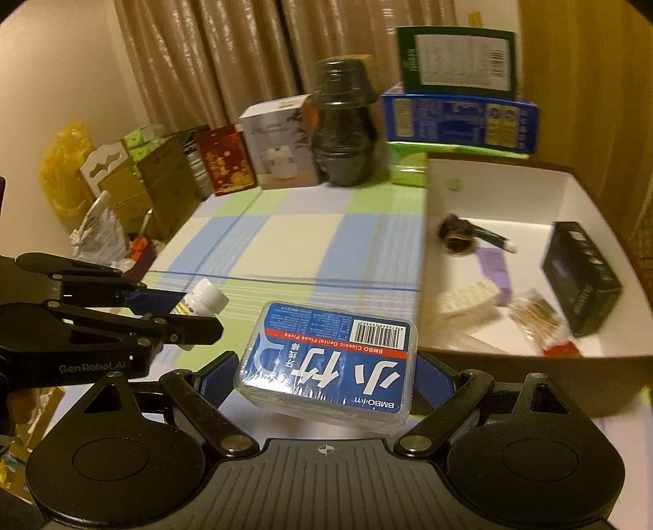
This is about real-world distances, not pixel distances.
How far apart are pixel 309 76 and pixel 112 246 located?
1210 mm

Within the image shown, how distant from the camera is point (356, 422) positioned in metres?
0.118

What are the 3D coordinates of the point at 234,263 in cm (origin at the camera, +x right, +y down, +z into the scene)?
(-15.0, -3.3, 49.5)

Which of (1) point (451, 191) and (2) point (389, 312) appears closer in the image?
(2) point (389, 312)

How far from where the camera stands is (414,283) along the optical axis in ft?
1.292

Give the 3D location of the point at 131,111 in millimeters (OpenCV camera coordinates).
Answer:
(-1294, -1151, 1503)

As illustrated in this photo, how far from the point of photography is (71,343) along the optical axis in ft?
0.312

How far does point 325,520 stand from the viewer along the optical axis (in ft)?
0.124

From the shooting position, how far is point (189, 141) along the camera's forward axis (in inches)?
54.32

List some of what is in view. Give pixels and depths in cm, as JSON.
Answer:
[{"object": "flat floss pack", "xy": [330, 359], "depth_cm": 12.8}, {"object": "open box", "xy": [510, 192], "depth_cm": 40.4}]

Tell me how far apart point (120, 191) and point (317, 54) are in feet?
3.699

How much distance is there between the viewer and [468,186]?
42.5 centimetres

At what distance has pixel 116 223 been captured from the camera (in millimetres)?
1029

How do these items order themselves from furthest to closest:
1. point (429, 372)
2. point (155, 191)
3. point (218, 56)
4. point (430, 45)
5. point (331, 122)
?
point (218, 56), point (155, 191), point (331, 122), point (430, 45), point (429, 372)

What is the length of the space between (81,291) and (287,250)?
1.186ft

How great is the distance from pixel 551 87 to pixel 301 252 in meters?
0.698

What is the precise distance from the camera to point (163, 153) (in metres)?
1.151

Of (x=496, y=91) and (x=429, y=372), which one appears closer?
(x=429, y=372)
